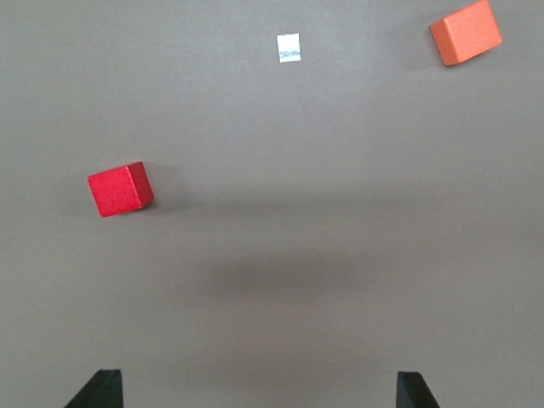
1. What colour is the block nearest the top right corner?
The block nearest the top right corner is orange.
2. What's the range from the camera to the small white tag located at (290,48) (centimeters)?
52.8
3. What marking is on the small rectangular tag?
The tag has a faint bluish marking across its lower part.
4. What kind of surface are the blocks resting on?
A plain, smooth grey surface
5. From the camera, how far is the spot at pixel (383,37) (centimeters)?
52.3
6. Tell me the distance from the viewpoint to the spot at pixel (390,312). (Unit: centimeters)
59.5
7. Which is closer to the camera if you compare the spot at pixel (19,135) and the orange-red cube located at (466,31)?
orange-red cube located at (466,31)
